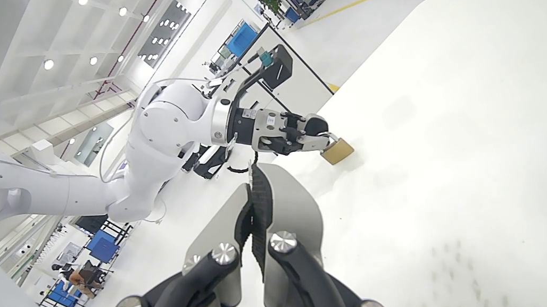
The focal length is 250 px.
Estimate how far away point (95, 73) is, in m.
5.765
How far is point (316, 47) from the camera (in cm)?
416.9
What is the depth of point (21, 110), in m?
4.342
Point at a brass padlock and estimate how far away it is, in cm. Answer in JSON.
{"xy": [339, 148], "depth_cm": 41.8}
